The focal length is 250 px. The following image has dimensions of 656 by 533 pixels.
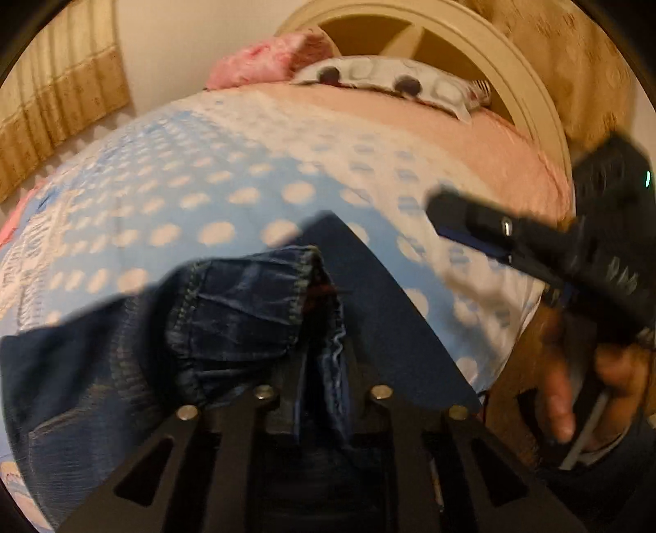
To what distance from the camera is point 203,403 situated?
90mm

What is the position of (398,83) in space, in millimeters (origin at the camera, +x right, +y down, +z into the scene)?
(227, -568, 535)

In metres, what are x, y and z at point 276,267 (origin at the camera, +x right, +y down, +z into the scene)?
(-0.018, -0.005, 0.106)

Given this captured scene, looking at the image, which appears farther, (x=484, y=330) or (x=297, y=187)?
(x=297, y=187)

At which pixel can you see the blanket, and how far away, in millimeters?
[230, 172], 285 millimeters

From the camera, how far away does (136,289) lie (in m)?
0.176

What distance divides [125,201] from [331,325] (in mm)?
352

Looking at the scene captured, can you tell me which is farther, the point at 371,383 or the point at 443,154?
the point at 443,154

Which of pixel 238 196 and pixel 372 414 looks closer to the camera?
pixel 372 414

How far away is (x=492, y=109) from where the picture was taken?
53.8cm

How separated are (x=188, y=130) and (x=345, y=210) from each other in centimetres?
48.0

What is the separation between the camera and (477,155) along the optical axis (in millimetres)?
347

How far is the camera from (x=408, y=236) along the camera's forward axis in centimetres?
20.8

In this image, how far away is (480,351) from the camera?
14.2 cm

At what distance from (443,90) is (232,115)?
55.0 centimetres

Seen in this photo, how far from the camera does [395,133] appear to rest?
0.370 m

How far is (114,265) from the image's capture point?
194 millimetres

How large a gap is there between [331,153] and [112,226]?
30.7cm
